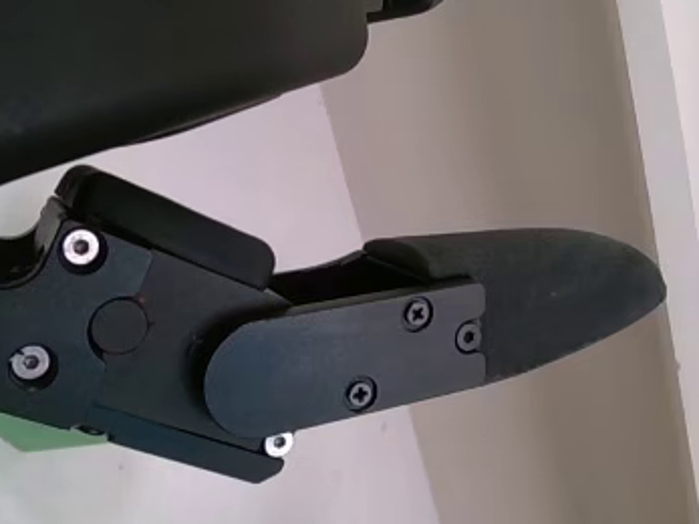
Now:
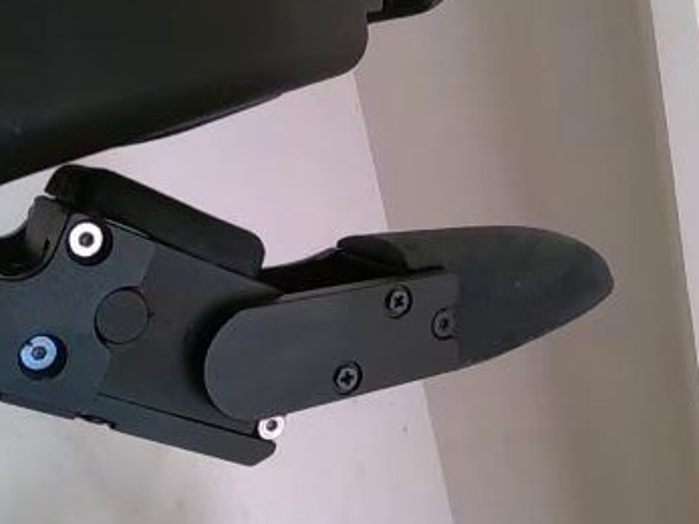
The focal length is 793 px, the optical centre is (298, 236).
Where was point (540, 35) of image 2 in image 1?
[503, 24]
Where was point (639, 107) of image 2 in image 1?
[606, 94]
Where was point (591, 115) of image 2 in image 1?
[558, 104]
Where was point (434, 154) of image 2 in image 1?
[400, 149]
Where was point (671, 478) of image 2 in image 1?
[653, 463]
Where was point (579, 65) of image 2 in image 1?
[543, 53]
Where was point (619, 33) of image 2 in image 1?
[583, 19]
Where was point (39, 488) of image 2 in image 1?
out of view
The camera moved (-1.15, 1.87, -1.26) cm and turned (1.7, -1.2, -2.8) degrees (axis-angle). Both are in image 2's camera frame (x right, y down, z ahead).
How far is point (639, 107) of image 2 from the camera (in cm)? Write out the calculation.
In image 1: (606, 94)
Lens distortion: small
Corrected for the turn = (606, 94) rotated by (-1.7, 1.2, 2.8) degrees = (630, 133)
Shift in y = 133 - 107 = 26 px
Pixels from centre = 133 - 236 = -103 px
Depth = (focal length * move down - pixels from centre * move ahead) / shift = (793 * 1.87 - (-103) * (-1.26)) / 26 = (1482.91 - 129.78) / 26 = 1353.13 / 26 = 52.0 cm
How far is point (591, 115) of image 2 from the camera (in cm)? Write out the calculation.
In image 1: (558, 104)
Lens distortion: small
Corrected for the turn = (558, 104) rotated by (-1.7, 1.2, 2.8) degrees = (581, 140)
Shift in y = 140 - 115 = 25 px
Pixels from centre = 140 - 236 = -96 px
Depth = (focal length * move down - pixels from centre * move ahead) / shift = (793 * 1.87 - (-96) * (-1.26)) / 25 = (1482.91 - 120.96) / 25 = 1361.95 / 25 = 54.5 cm
